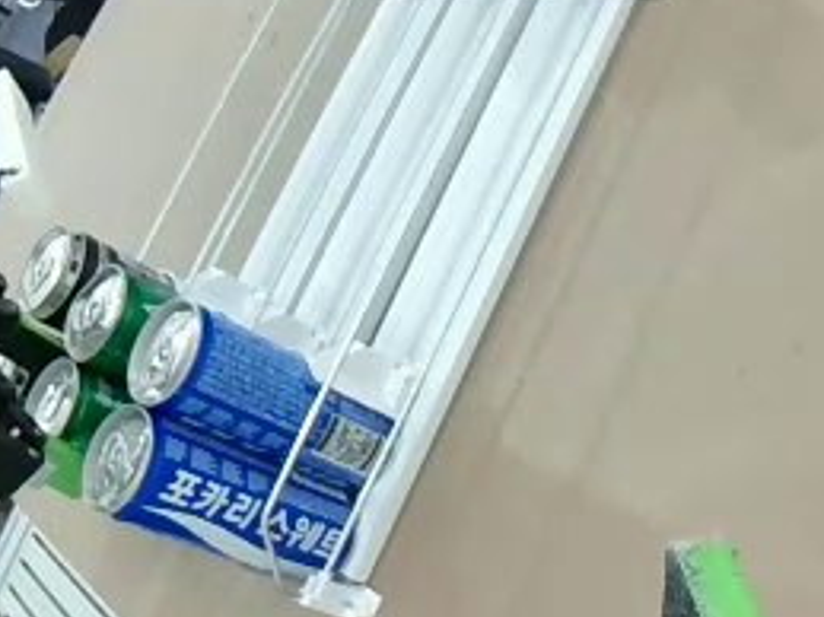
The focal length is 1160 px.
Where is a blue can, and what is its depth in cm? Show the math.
Position in the image: (167, 481)
Edges: (200, 542), (237, 450)
Size in the image = sqrt((237 - 200)**2 + (542 - 450)**2) = 99 px
True size ~ 4.6 cm
Distance from the camera = focal length * true size / size in the image = 1160 * 4.6 / 99 = 53.9 cm
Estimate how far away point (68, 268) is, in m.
0.603
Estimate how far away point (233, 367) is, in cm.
50.7
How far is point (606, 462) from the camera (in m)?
0.502
